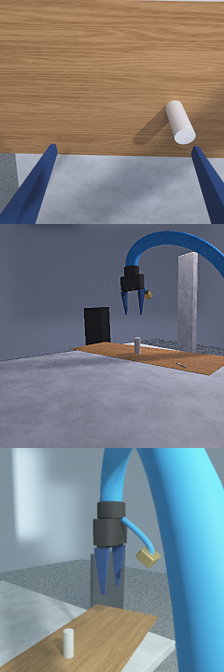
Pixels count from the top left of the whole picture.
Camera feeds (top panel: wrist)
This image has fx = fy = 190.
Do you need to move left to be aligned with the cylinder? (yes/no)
no
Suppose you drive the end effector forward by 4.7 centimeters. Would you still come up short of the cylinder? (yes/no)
yes
